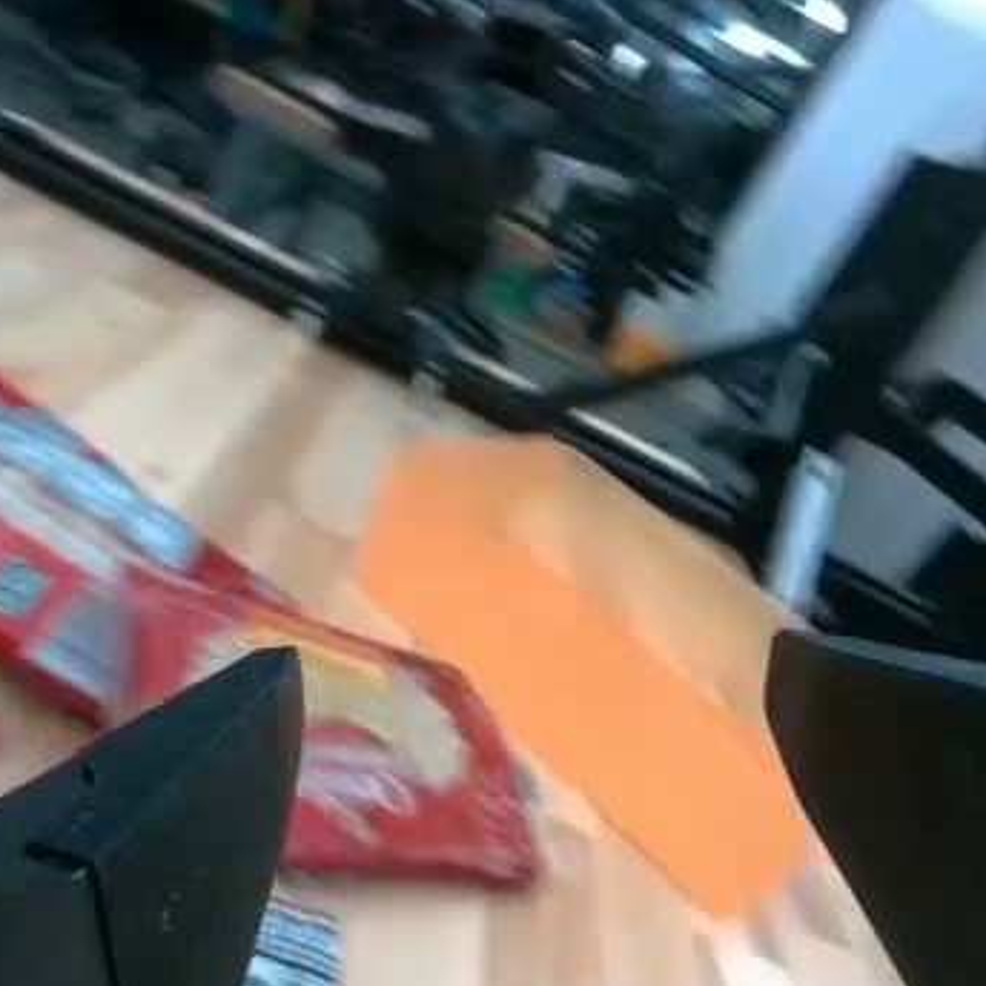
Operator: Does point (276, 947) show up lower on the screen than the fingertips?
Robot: Yes.
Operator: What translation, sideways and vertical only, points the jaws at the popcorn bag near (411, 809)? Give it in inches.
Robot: Left: 0.9 inches and down: 6.1 inches.
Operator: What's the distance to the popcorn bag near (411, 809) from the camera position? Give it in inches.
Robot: 13.1 inches.
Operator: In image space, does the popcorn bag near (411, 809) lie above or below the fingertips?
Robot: Below.
